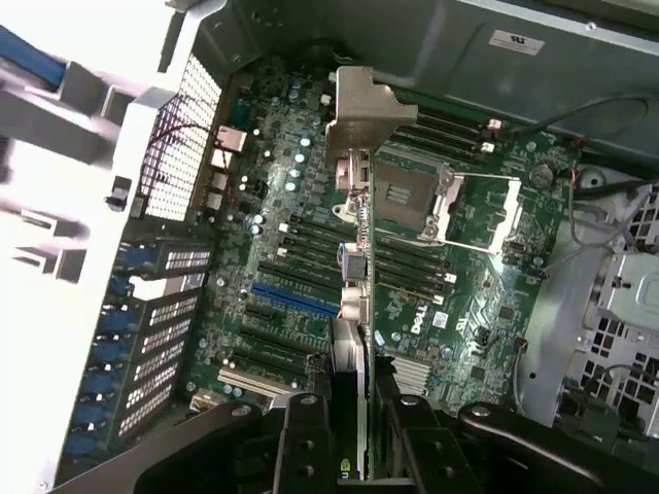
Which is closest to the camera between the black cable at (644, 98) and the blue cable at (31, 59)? The black cable.
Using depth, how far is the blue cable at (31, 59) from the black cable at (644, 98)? 45 cm.
